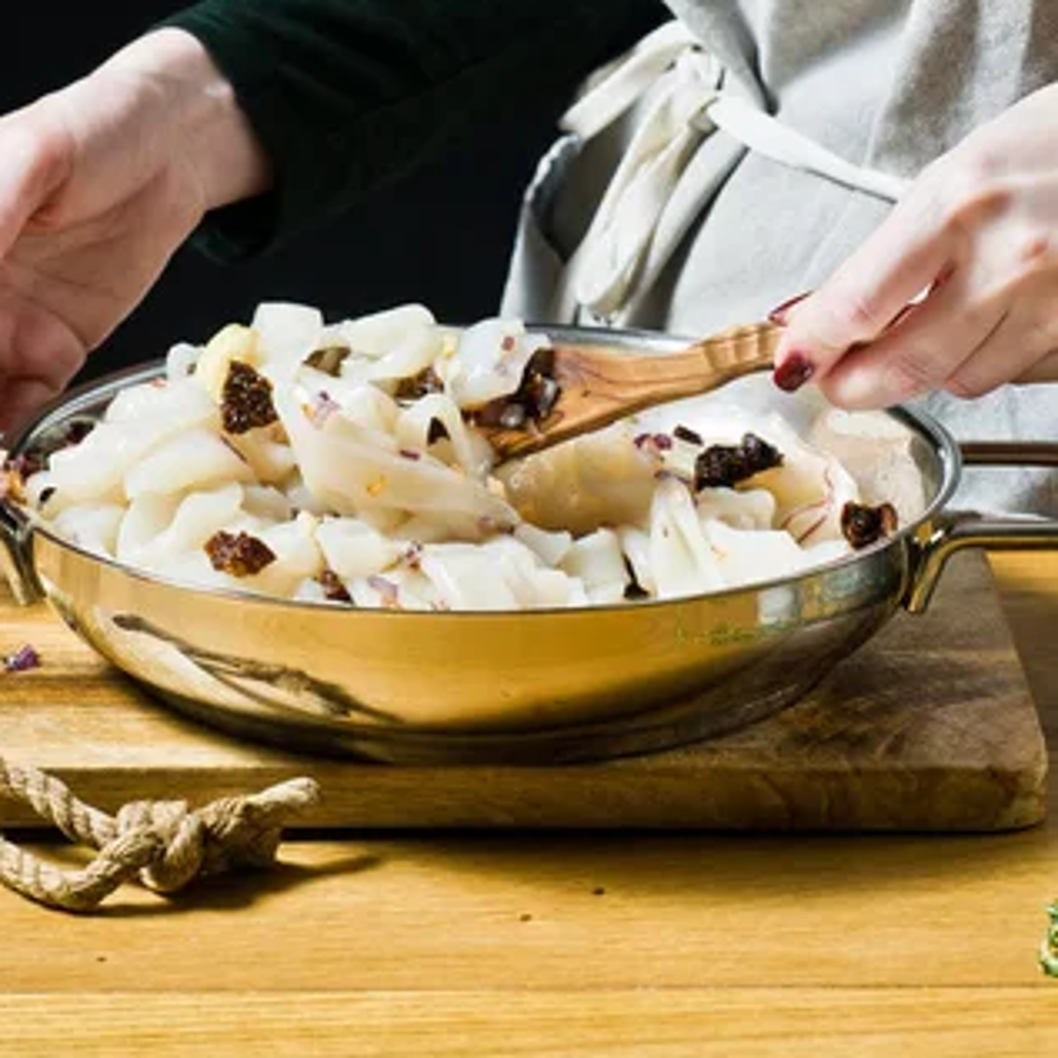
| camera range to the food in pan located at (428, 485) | 119.5 centimetres. |
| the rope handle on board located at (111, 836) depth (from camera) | 114.2 centimetres. |
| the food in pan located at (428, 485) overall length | 25.8 centimetres. |
